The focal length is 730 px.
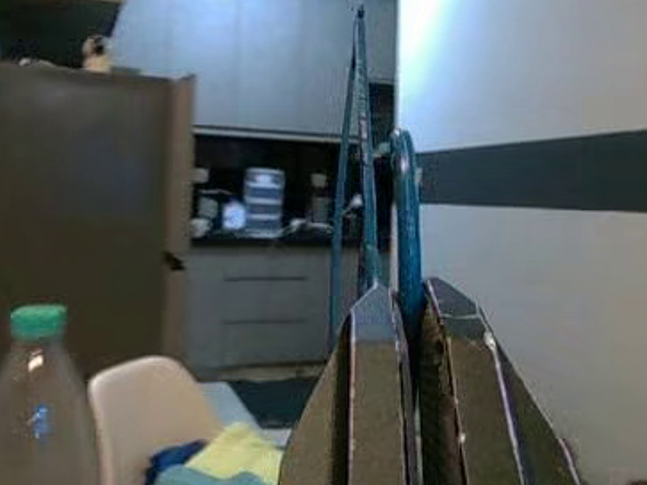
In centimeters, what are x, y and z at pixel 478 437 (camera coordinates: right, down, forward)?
(1.6, 2.0, 7.6)

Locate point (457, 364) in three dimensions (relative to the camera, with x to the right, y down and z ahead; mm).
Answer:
(16, 14, 86)

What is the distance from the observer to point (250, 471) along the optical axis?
1.293 meters

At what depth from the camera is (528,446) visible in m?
0.077

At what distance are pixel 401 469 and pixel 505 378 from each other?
18 millimetres

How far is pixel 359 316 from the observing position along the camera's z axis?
3.82 inches

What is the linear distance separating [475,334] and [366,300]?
0.017 metres

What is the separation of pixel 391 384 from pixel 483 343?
0.044 ft

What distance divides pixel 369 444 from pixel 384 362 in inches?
0.52

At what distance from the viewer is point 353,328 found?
0.094 metres

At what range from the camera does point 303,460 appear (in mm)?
78

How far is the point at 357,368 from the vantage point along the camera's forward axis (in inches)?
3.42

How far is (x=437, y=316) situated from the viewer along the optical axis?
0.315ft

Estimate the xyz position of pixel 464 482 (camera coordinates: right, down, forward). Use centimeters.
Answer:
(1.4, 2.3, 7.3)

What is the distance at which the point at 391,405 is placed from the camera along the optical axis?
8.1 centimetres

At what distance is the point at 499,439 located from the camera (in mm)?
76
